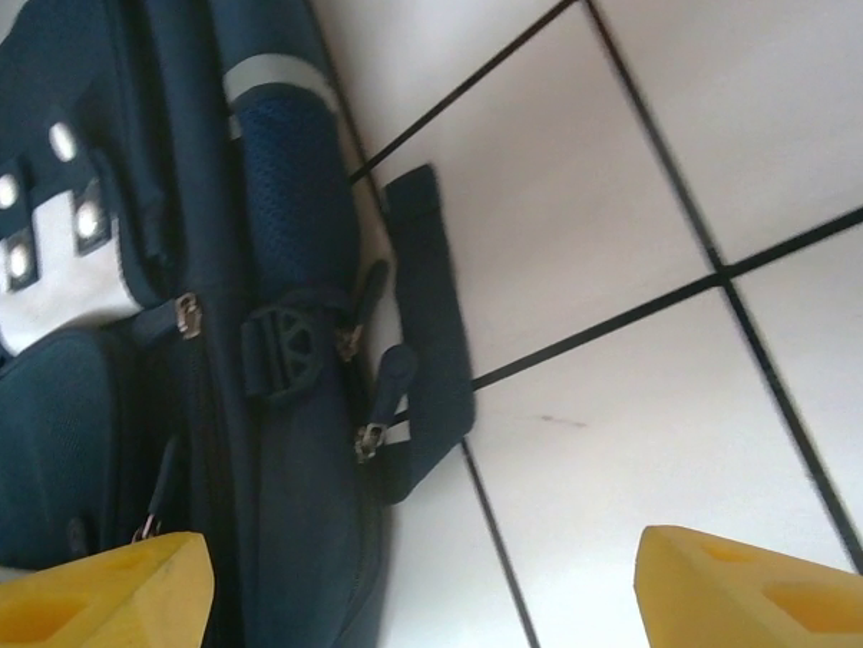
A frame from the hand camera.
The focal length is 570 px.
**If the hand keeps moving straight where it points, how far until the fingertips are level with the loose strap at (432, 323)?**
5 inches

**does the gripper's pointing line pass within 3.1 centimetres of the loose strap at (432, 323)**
yes

